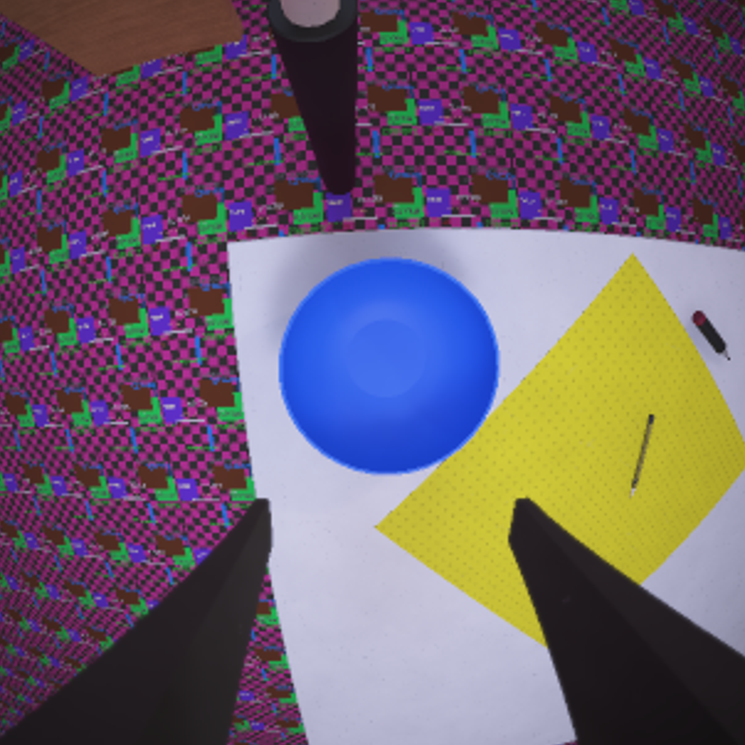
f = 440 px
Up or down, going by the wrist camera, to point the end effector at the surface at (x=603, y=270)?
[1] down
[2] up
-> [2]
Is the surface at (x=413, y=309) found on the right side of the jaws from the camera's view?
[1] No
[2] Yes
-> [2]
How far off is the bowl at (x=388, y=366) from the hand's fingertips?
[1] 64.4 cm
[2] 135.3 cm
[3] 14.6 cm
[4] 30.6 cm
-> [4]
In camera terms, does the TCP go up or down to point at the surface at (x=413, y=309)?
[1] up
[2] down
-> [1]
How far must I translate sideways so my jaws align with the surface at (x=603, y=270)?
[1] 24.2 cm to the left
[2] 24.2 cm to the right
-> [2]
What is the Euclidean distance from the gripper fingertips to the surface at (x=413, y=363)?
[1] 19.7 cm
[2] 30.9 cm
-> [2]
